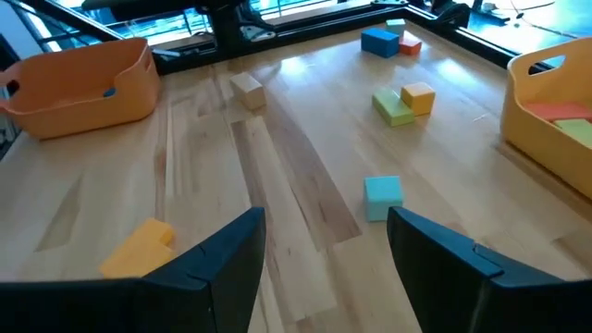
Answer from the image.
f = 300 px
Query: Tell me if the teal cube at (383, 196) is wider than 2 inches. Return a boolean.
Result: False
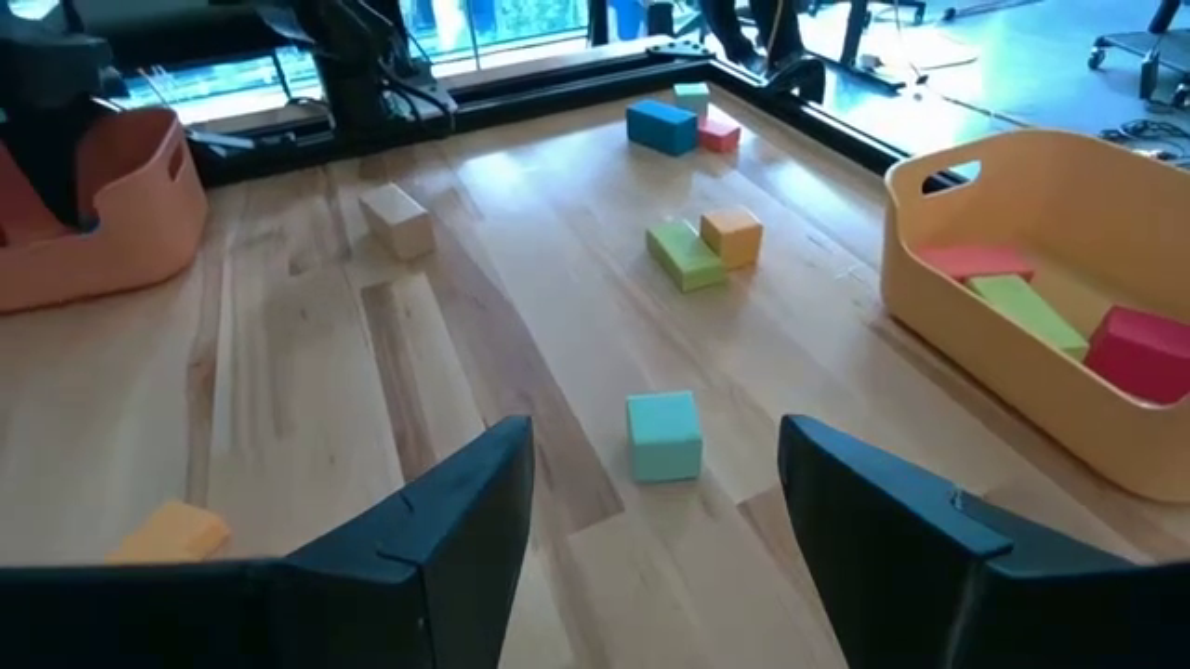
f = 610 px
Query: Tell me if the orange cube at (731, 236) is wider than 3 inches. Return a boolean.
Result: False
